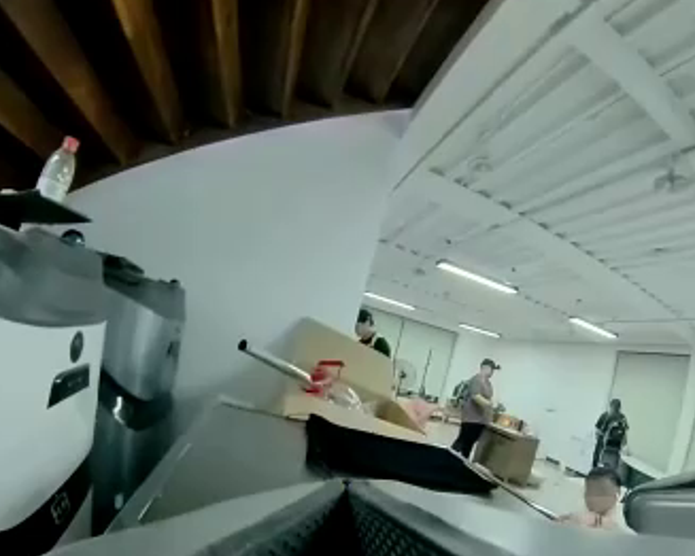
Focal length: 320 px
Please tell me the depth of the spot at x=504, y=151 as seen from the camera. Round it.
Depth: 2.1 metres.
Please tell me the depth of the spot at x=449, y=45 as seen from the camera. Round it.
Depth: 1.4 metres.
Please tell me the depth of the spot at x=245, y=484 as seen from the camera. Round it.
Depth: 0.3 metres.
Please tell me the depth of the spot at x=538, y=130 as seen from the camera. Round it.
Depth: 1.8 metres.
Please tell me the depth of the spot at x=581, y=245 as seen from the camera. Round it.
Depth: 2.8 metres.
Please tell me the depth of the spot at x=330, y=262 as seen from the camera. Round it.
Depth: 1.7 metres.
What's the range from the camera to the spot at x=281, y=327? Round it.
1.6 metres, roughly.
